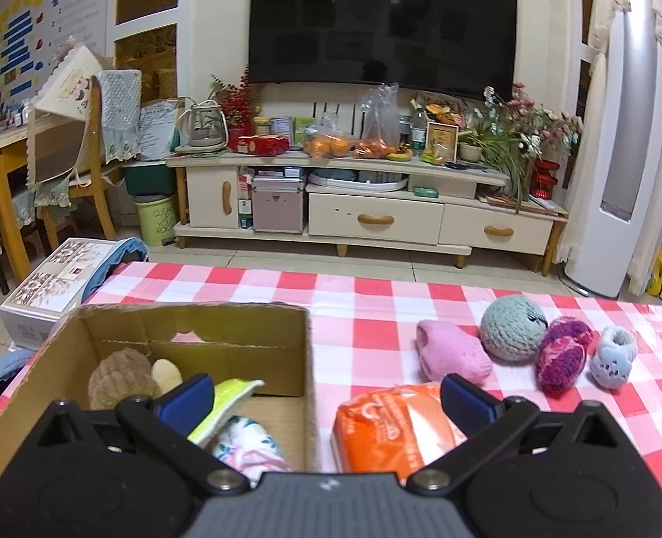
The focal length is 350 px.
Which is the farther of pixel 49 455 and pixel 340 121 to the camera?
pixel 340 121

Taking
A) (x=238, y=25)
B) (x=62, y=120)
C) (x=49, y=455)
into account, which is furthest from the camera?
(x=238, y=25)

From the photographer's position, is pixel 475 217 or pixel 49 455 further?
pixel 475 217

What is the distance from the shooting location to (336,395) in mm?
311

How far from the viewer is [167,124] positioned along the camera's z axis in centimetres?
144.0

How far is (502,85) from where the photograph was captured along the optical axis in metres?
1.264

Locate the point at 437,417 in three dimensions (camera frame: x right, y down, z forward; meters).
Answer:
(0.068, 0.093, 0.200)

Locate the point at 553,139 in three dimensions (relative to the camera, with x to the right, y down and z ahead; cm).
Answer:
(99.4, -60.2, 126.4)

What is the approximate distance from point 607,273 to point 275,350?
5.244 feet

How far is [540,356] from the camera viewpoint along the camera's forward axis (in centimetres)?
32.4

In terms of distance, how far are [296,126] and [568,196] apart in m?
1.246

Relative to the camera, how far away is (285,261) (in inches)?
55.94

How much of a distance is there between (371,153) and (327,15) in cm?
67.1

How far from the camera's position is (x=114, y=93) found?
1117 millimetres

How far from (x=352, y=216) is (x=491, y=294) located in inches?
36.34

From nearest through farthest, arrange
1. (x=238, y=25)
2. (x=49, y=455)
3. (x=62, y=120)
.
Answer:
1. (x=49, y=455)
2. (x=62, y=120)
3. (x=238, y=25)

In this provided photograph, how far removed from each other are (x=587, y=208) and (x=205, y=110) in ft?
5.567

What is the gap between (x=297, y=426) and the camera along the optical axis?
27.5cm

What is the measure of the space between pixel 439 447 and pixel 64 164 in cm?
168.4

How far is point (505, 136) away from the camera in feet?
4.242

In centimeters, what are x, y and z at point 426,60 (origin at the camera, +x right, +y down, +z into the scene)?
(40.4, -89.8, 126.2)

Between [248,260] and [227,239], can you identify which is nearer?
[248,260]

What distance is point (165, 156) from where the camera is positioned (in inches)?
56.96
